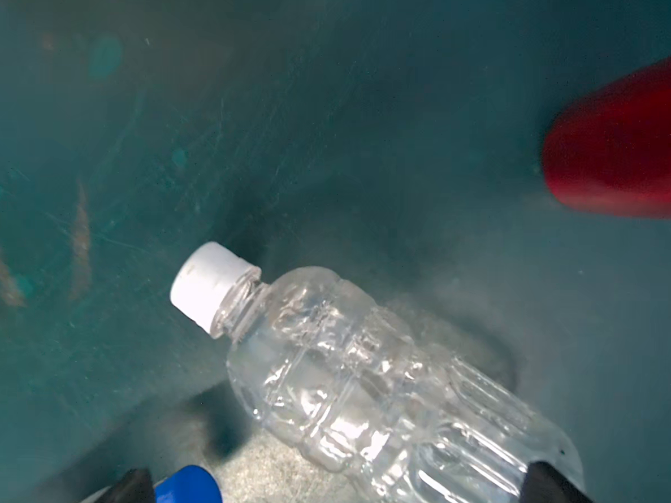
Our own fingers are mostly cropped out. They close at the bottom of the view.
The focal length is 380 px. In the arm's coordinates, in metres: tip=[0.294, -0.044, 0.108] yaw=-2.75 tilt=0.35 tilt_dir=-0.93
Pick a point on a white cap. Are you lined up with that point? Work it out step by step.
White cap: pixel (209, 274)
Where the gripper would land: (331, 409)
Gap right in the image ≈ -0.047 m
Gap up in the image ≈ 0.042 m
Image right, in the arm's axes = (cos(yaw), sin(yaw)) = (cos(-2.75), sin(-2.75)) = (-0.924, -0.382)
Image up, in the arm's axes = (-sin(yaw), cos(yaw)) = (0.382, -0.924)
Move = gap right × image right + gap up × image up = -0.047 × (-0.924, -0.382) + 0.042 × (0.382, -0.924) = (0.059, -0.021) m
Target = tip + move = (0.294, -0.044) + (0.059, -0.021) = (0.353, -0.065) m
Length of the move = √(0.059² + (-0.021)²) = 0.063 m
Lined up (within 0.02 m)? 0.063 ≥ 0.02, so no
